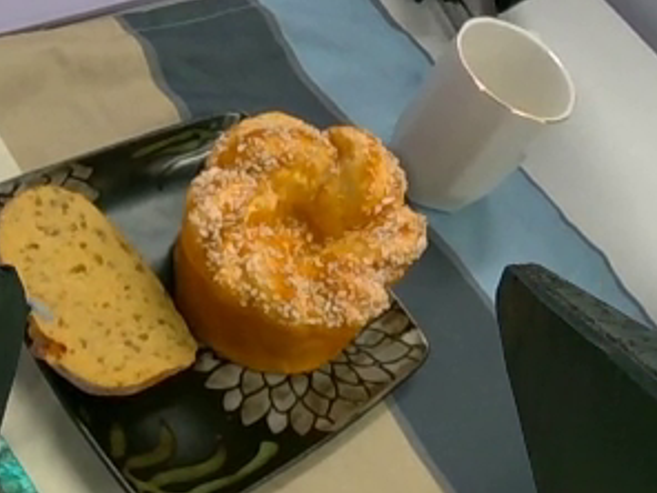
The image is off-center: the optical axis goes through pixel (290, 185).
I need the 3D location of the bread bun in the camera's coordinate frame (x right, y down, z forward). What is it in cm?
(0.3, 2.5, 43.3)
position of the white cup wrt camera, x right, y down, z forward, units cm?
(11.0, -4.2, 49.7)
